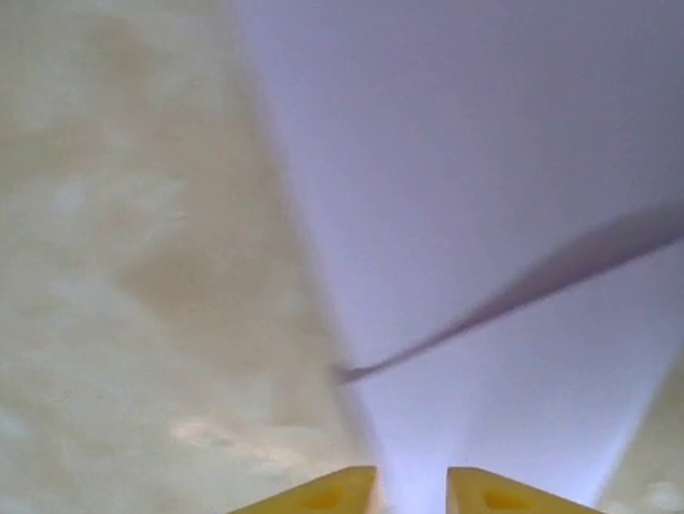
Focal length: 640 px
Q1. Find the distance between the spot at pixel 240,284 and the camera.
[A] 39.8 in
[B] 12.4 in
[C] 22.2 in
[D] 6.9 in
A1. [D]

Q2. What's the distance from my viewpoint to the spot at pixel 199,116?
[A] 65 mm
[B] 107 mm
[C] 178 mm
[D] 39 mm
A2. [C]

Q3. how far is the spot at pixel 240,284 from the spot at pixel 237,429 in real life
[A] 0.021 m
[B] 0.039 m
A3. [B]

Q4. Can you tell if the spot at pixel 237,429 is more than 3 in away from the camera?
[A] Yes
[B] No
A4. [A]

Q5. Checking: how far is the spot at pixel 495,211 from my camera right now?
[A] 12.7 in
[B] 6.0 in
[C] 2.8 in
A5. [B]

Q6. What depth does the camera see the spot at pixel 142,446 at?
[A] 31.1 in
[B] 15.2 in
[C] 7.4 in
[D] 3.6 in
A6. [C]

